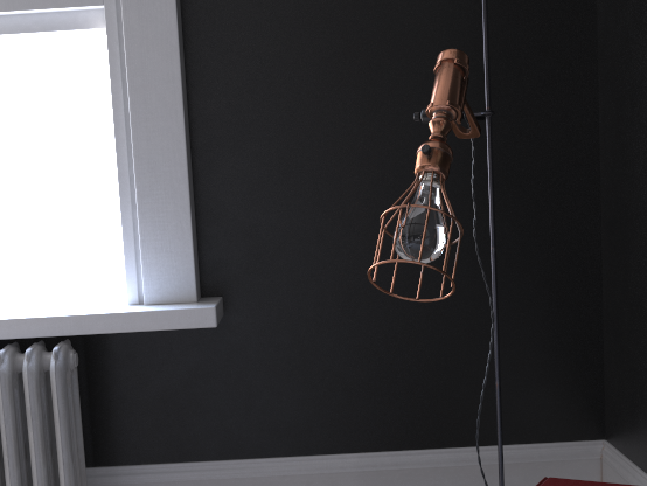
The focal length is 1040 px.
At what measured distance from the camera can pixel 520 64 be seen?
3577 millimetres

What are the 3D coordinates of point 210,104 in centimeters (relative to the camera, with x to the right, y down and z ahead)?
(-39, -47, 356)

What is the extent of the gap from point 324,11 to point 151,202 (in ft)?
2.85

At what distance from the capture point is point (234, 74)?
3553mm

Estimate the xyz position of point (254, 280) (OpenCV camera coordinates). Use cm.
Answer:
(-24, 13, 359)

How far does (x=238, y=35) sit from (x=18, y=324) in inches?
47.7

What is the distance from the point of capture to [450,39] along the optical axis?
3.56 metres

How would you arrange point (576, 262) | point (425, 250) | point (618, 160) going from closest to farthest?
point (425, 250)
point (618, 160)
point (576, 262)

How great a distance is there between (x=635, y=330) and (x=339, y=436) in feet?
3.51

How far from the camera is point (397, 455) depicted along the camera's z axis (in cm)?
364

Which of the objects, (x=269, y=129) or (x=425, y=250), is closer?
(x=425, y=250)

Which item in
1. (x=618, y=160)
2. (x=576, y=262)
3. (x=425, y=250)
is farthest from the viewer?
(x=576, y=262)

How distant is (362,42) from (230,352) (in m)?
1.15

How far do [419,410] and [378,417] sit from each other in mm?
146

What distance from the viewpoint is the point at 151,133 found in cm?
342

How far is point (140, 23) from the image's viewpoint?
134 inches

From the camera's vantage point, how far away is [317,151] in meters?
3.58

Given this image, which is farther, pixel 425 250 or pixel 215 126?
pixel 215 126

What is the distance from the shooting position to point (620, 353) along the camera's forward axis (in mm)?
3448

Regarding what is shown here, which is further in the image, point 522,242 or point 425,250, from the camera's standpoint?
point 522,242

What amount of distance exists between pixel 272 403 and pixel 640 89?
1.58 metres

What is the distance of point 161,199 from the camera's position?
11.3ft

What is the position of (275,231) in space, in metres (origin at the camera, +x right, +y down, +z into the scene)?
(-0.17, -0.04, 3.59)
